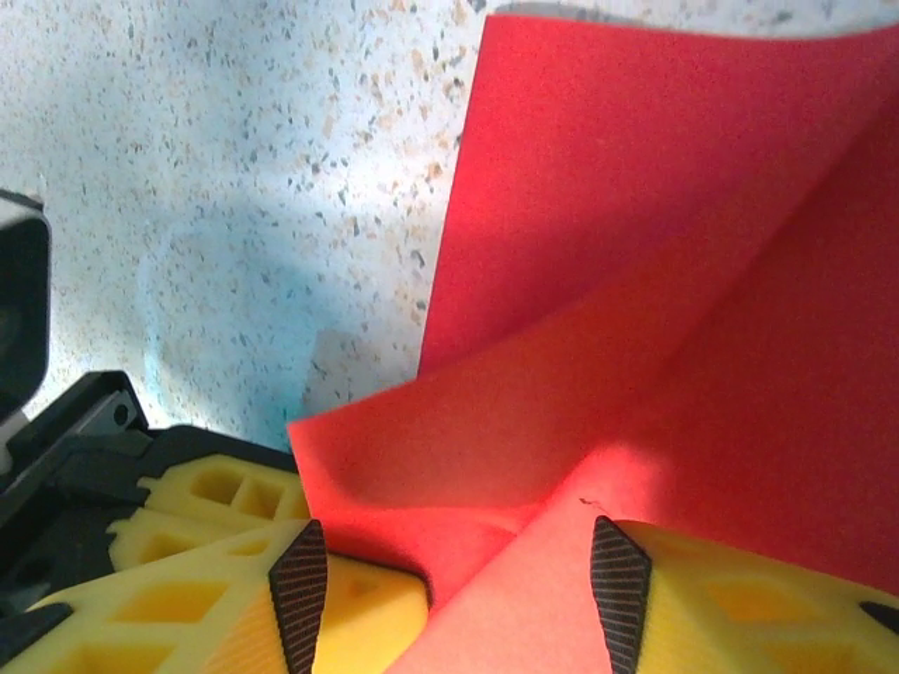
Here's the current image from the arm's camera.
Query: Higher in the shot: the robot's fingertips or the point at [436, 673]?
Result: In the shot, the robot's fingertips appear higher than the point at [436, 673].
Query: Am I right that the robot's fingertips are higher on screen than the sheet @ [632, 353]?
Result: No.
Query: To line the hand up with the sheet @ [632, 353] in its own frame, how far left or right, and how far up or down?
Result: Shift 30 millimeters right and 29 millimeters up.
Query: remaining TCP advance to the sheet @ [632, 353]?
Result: 16 millimeters or so.
